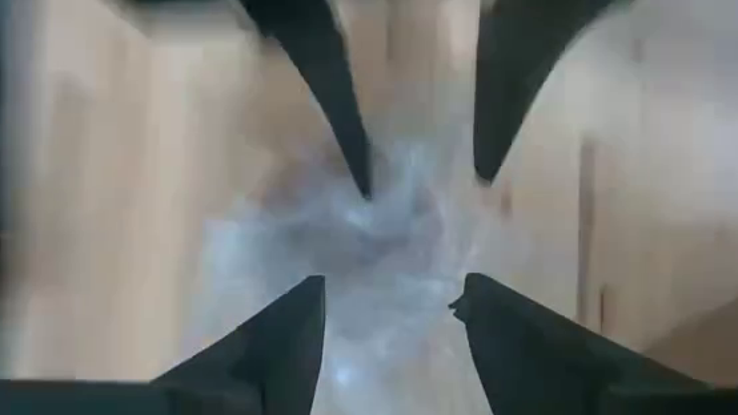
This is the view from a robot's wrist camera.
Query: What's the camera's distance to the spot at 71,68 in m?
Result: 0.266
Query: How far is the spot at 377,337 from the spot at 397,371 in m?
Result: 0.026
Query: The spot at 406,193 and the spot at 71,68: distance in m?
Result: 0.229
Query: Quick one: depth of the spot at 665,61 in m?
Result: 0.304
